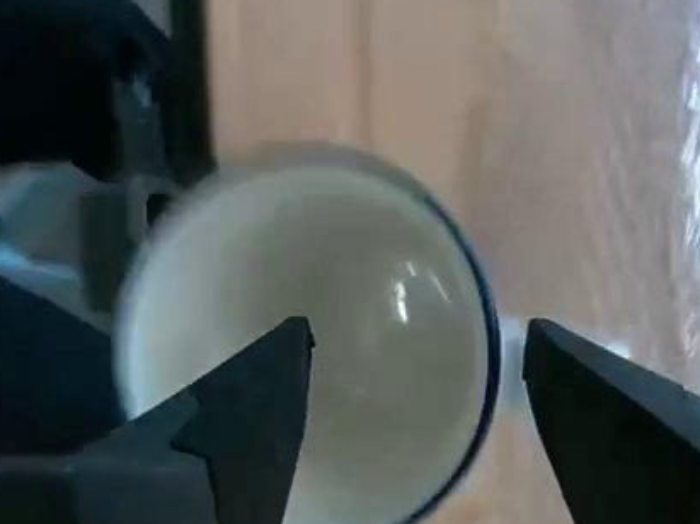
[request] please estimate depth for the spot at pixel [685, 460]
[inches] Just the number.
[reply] 2.3
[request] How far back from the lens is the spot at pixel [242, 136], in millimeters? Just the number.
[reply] 210
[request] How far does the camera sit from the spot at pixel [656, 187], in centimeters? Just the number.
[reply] 17.4
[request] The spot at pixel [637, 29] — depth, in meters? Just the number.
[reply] 0.175
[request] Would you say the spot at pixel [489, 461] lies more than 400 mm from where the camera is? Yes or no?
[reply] No
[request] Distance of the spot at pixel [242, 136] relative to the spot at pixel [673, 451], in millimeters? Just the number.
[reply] 182
